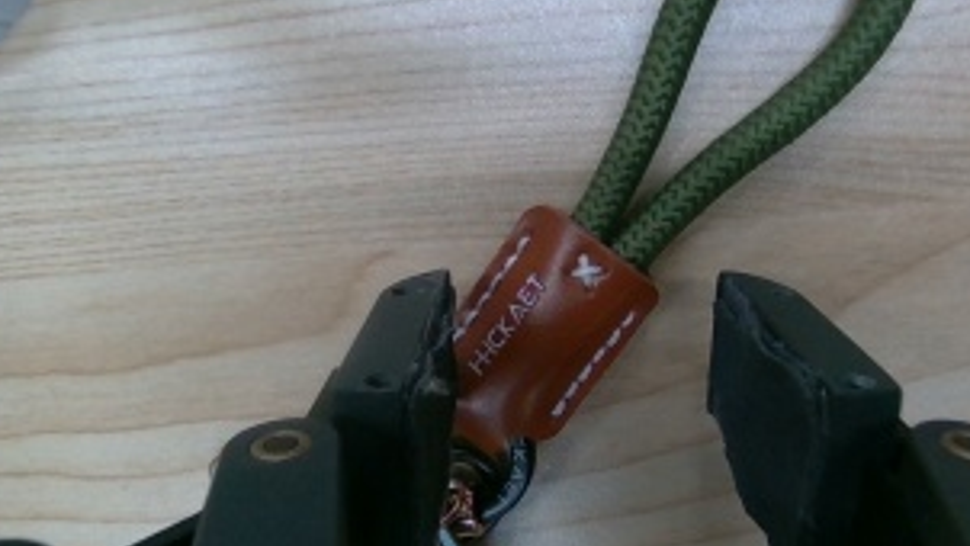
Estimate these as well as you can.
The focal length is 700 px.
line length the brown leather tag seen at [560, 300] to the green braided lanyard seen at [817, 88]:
0.05 meters
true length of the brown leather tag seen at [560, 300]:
0.04 meters
